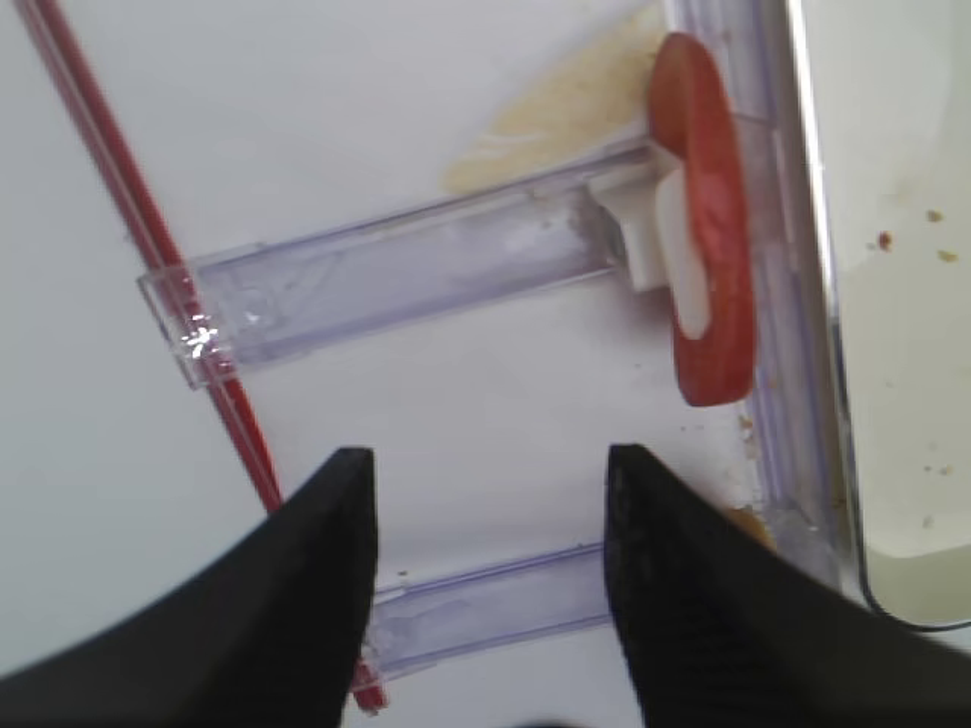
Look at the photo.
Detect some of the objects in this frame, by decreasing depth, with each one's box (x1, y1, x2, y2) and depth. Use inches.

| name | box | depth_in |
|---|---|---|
| clear plastic holder | [366, 544, 611, 679] | 11.1 |
| clear plastic holder | [140, 143, 661, 388] | 9.1 |
| red stick | [17, 0, 282, 513] | 8.6 |
| white plastic tray | [806, 0, 971, 628] | 8.1 |
| red plastic handle | [648, 33, 756, 406] | 6.6 |

